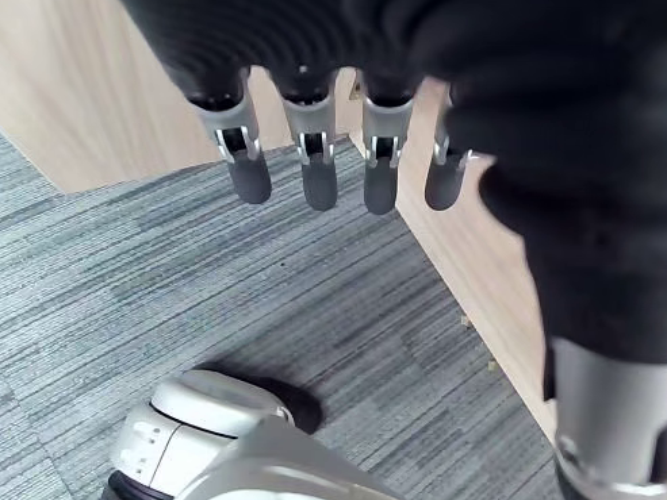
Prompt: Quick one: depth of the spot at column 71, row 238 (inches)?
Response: Around 23.9 in.

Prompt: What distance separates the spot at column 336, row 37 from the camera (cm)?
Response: Around 6.7 cm.

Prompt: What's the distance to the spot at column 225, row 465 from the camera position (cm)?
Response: Around 14.5 cm.

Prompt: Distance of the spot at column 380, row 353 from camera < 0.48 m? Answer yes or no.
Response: No.

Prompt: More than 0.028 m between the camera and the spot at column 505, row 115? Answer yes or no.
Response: Yes.

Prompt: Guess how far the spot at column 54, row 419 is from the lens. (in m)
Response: Around 0.540 m.

